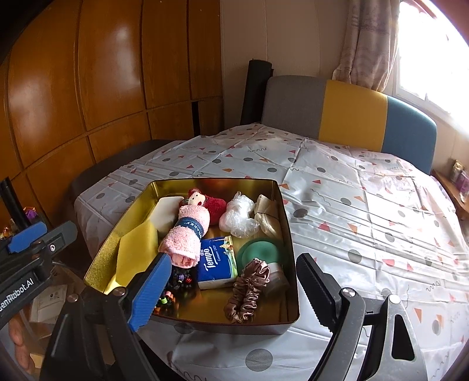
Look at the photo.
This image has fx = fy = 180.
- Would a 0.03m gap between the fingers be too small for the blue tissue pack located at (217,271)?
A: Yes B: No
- A: Yes
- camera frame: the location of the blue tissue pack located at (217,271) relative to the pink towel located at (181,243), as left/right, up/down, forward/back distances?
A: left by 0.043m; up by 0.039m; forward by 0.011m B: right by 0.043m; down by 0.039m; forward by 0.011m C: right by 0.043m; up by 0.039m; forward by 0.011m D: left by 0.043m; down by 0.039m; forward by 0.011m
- B: right by 0.043m; down by 0.039m; forward by 0.011m
